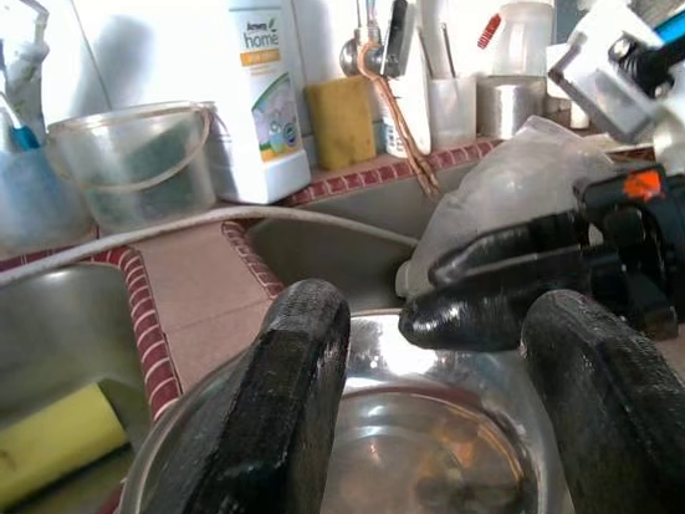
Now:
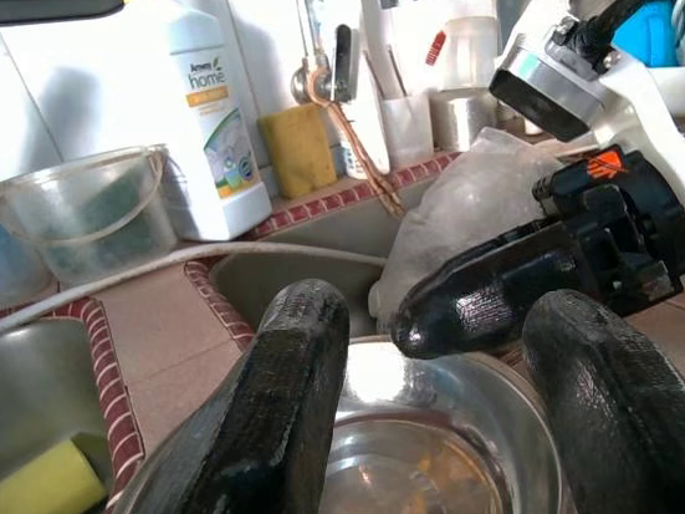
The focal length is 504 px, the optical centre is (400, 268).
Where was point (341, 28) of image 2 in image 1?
[398, 0]
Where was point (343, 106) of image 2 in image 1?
[391, 81]
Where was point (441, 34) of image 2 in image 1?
[496, 17]
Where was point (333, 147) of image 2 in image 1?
[376, 122]
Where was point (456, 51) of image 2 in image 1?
[510, 36]
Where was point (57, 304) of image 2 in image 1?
[96, 250]
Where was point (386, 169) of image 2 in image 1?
[426, 150]
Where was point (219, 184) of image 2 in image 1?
[263, 147]
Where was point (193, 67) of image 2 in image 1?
[249, 26]
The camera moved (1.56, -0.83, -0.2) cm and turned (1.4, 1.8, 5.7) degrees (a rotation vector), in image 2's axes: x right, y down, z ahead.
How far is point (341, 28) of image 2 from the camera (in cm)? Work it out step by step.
Same point in image 1: (398, 0)
Lens distortion: small
Corrected for the turn = (398, 0) rotated by (-1.4, -1.8, -5.7) degrees = (357, 17)
Disparity in x = 357 - 341 = 16 px
Pixels from centre = 357 - 400 = -43 px
Depth = (focal length × move right - pixels from centre × move ahead) / disparity = (504 × 1.56 - (-43) × (-0.2)) / 16 = (786.24 - 8.6) / 16 = 777.64 / 16 = 48.6 cm
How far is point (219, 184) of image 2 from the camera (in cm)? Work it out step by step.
Same point in image 1: (263, 147)
Lens distortion: small
Corrected for the turn = (263, 147) rotated by (-1.4, -1.8, -5.7) degrees = (236, 174)
Disparity in x = 236 - 219 = 17 px
Pixels from centre = 236 - 400 = -164 px
Depth = (focal length × move right - pixels from centre × move ahead) / disparity = (504 × 1.56 - (-164) × (-0.2)) / 17 = (786.24 - 32.8) / 17 = 753.44 / 17 = 44.3 cm
